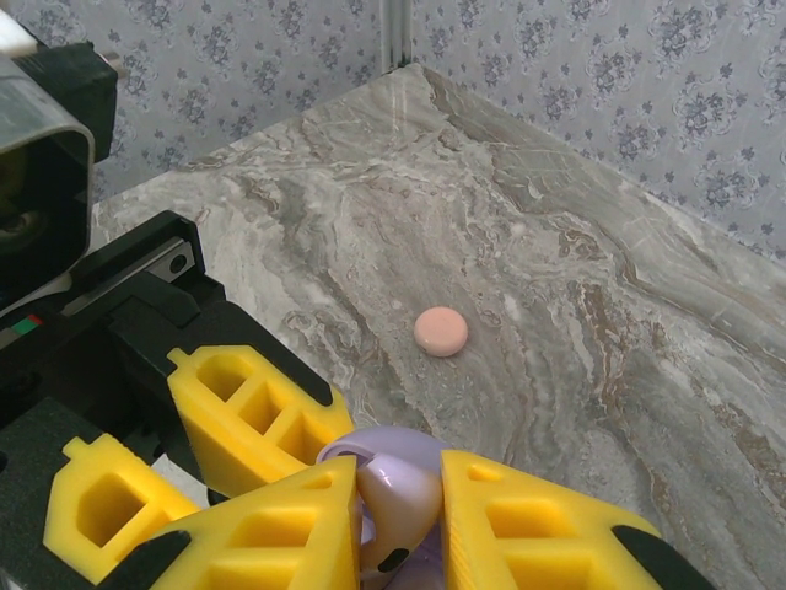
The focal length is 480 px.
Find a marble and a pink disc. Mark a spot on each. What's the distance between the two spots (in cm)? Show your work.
Marble: at (618, 374), depth ~ 42.9 cm
Pink disc: at (440, 326), depth ~ 44.2 cm
Gap across the image ~ 16.5 cm
Depth gap = 44.2 - 42.9 = 1.3 cm
Distance = sqrt(gap across the image**2 + depth gap**2) = sqrt(16.5**2 + 1.3**2) = 16.6 cm
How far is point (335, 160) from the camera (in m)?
0.626
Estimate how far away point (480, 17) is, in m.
0.666
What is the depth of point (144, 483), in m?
0.093
